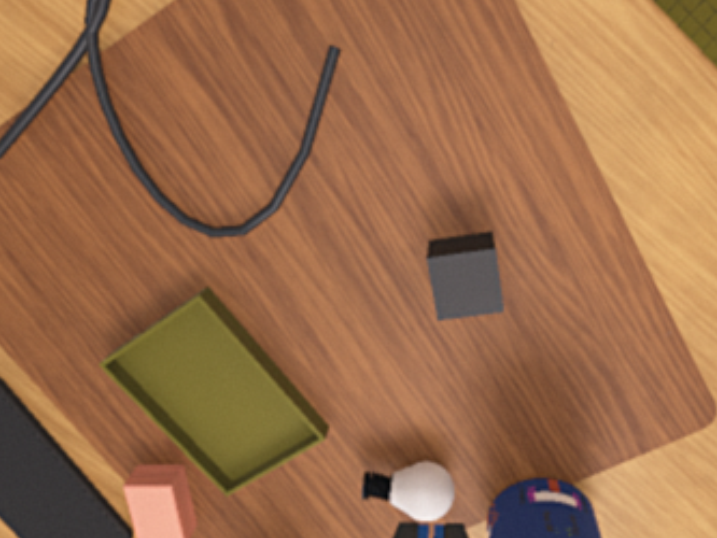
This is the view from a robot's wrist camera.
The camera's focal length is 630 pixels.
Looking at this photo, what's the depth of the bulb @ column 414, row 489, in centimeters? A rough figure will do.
35 cm
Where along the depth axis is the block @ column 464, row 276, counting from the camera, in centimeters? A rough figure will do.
30 cm
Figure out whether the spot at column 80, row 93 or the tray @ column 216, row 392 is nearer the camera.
The spot at column 80, row 93
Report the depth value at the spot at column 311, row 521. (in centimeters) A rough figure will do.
41 cm
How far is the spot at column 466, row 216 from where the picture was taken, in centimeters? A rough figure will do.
32 cm
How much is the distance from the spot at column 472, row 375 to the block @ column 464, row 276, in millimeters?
77 mm
